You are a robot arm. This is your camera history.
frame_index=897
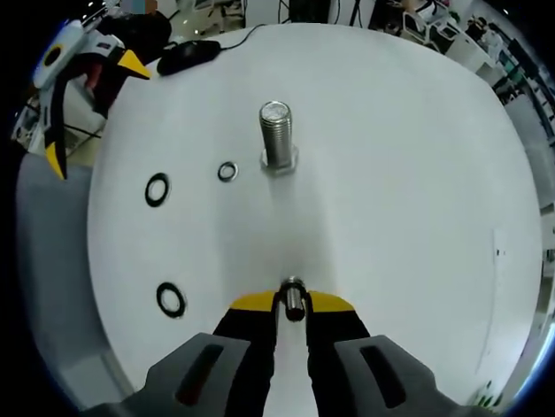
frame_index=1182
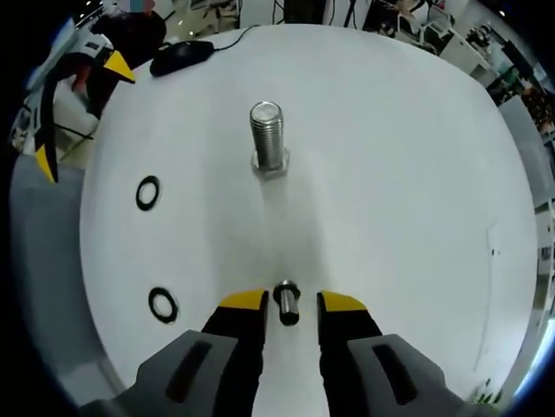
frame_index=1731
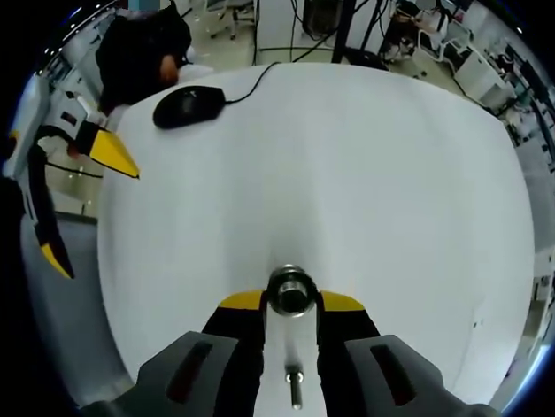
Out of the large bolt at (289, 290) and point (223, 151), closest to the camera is the large bolt at (289, 290).
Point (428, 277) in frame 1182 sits 5 inches from the camera.
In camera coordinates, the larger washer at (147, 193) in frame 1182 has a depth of 6 inches.
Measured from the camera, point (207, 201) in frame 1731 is 7 inches away.
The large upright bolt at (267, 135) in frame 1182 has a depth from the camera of 4 inches.
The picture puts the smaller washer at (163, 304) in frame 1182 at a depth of 5 inches.
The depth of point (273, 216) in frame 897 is 6 inches.
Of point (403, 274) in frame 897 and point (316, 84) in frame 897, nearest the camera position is point (403, 274) in frame 897.
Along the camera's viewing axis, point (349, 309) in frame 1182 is 3 inches out.
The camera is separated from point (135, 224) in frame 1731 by 7 inches.
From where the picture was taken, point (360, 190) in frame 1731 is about 7 inches away.
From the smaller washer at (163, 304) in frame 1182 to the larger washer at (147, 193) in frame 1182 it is 4 inches.
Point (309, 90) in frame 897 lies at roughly 7 inches from the camera.
